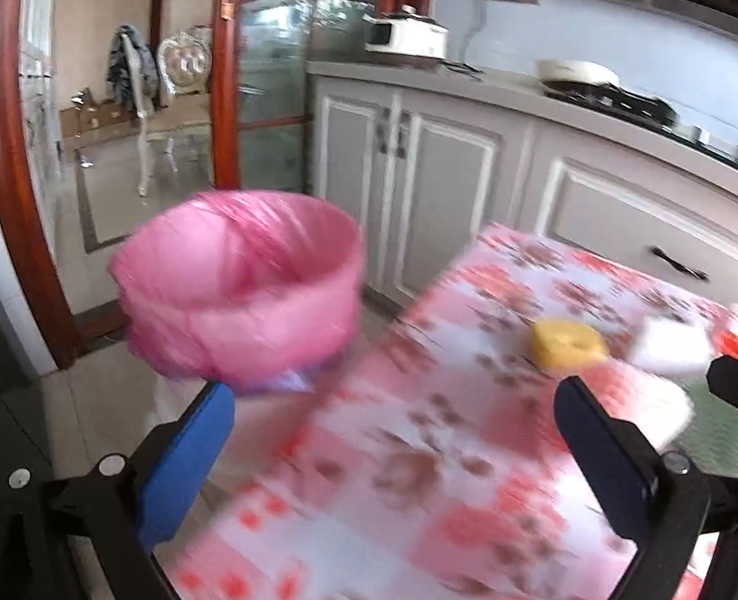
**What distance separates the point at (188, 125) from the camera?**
203.5 cm

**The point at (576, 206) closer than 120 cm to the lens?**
yes

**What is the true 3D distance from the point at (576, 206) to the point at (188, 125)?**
222.9 cm

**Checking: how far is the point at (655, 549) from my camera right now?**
4.2 cm

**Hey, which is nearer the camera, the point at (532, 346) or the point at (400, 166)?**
the point at (532, 346)

